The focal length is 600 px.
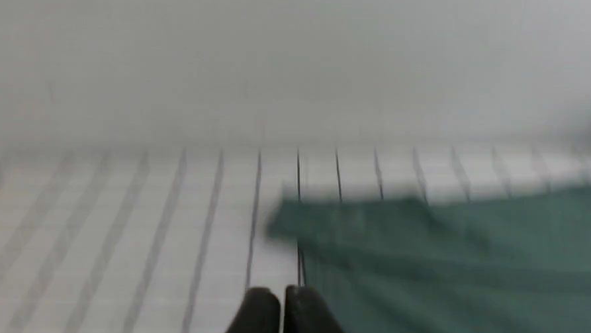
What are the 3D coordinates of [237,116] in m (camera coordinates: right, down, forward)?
(-0.064, -0.054, 0.651)

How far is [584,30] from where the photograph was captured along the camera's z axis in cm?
61.6

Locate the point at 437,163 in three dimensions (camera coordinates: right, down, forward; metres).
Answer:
(0.152, -0.003, 0.646)

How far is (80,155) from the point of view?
671 mm

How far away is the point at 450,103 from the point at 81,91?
395 mm

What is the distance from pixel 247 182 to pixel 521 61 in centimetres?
30.9

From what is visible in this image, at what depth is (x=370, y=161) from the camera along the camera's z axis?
0.652 metres

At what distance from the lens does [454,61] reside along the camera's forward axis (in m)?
0.627

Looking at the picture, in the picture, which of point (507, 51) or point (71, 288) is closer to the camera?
point (71, 288)

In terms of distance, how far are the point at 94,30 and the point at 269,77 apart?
18.2cm

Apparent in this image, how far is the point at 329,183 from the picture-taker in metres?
0.623

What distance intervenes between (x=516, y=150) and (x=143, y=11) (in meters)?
0.424

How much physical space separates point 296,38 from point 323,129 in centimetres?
10.8

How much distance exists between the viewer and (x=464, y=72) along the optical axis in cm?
63.4

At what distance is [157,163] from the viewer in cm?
65.9

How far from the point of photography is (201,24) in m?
0.598

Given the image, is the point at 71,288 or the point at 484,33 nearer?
the point at 71,288

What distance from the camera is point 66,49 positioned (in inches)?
23.81

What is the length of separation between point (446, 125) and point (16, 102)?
466 mm

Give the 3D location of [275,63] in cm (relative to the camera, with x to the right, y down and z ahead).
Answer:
(-2.1, -10.7, 62.1)

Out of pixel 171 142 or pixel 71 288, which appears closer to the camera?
pixel 71 288
